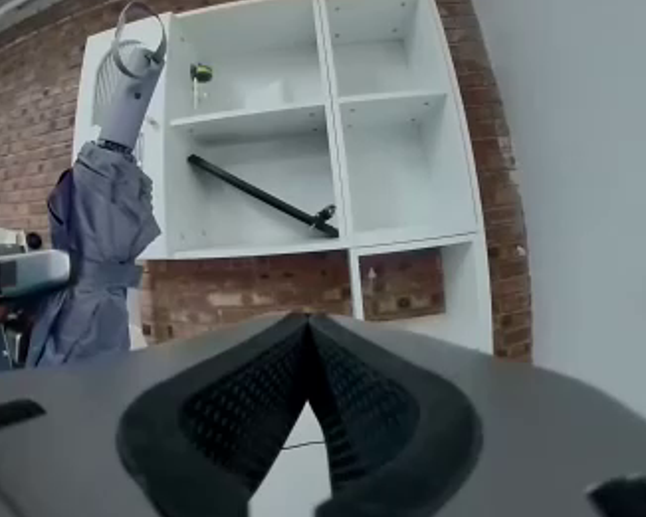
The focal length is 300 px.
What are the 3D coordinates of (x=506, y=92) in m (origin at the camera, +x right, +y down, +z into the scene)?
(0.630, -0.518, 0.813)

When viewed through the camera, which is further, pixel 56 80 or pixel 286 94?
pixel 56 80

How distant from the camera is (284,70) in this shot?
790mm

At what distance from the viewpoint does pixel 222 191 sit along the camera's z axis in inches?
33.48

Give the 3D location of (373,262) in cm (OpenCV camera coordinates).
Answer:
(15.7, 1.5, 95.0)

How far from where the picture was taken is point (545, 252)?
0.828 m

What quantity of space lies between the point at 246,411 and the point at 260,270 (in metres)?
0.892

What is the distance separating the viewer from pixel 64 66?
2.932ft

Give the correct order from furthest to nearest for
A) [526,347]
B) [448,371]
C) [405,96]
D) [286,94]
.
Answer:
[526,347] > [286,94] > [405,96] > [448,371]

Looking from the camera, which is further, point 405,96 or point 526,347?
point 526,347

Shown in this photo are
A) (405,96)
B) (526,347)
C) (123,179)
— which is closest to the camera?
(123,179)

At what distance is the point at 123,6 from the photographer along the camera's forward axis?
84.7 centimetres

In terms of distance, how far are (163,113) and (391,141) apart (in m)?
0.626

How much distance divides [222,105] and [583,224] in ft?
3.524

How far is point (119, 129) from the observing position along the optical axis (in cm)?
20.0

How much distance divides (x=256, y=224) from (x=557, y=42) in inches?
38.14

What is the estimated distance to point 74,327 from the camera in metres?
0.195

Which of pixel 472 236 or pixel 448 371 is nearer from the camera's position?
pixel 448 371

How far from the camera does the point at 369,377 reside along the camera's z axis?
8.8cm

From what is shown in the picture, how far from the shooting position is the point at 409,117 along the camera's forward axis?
741 millimetres

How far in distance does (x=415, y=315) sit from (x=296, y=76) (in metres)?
0.842

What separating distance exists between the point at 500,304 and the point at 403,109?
0.709 meters

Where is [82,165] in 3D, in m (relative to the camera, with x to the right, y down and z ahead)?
(-0.192, -0.063, 0.190)
